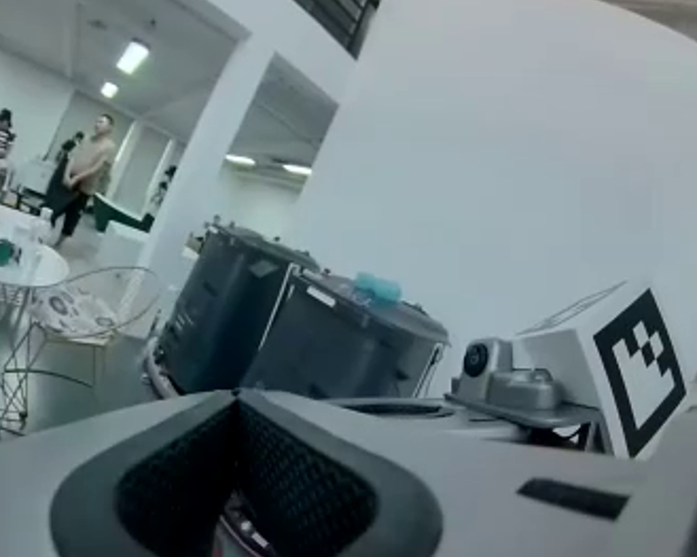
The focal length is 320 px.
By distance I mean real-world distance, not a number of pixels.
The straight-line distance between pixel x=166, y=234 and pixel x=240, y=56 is 4.4 feet.
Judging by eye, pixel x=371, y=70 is 7.6 feet from the camera.
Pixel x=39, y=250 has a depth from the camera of 2.3 feet.
